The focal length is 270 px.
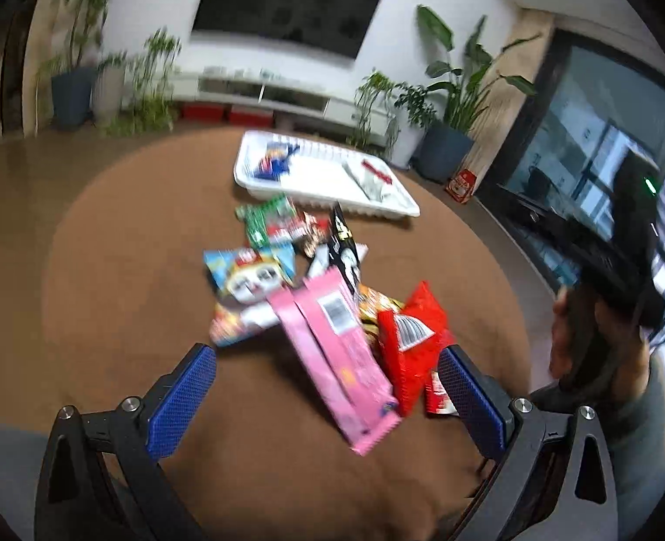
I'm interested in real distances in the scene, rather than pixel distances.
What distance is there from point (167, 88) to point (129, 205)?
1724 millimetres

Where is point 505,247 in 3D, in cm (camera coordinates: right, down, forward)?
(132.6, -17.6, 175.0)

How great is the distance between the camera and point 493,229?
6.137 feet

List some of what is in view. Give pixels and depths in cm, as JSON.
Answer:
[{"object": "pink pack", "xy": [335, 340], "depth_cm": 16.1}, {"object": "green pack", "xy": [265, 217], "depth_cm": 26.7}, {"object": "white tray", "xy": [390, 210], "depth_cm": 34.9}, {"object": "red pack", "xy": [411, 335], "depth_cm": 17.9}, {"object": "round brown table", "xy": [116, 261], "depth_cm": 17.5}]

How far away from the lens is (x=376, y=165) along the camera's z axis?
1.523ft

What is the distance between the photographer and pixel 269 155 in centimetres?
35.0

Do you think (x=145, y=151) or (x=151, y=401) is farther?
(x=145, y=151)

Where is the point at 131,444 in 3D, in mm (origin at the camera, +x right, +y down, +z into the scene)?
(-51, 44, 43)

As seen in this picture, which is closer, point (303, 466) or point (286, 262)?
point (303, 466)

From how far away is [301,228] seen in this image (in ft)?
0.84

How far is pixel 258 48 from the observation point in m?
1.40

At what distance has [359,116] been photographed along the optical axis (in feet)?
5.47

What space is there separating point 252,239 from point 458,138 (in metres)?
2.07

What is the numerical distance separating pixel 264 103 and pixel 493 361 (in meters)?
1.92

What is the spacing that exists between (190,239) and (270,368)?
14.3cm

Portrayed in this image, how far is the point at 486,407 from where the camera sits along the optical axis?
2.54 inches

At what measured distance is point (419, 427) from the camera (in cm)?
16.4

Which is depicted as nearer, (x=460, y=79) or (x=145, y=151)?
(x=145, y=151)
